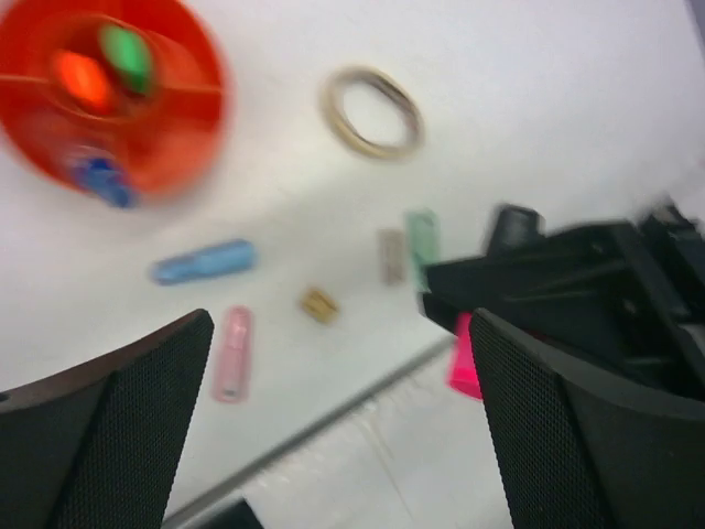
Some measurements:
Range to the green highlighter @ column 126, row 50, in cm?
29.6 cm

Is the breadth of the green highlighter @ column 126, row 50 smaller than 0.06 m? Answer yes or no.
yes

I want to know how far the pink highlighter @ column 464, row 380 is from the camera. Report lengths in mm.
179 mm

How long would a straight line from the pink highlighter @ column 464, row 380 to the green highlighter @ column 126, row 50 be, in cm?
31.0 cm

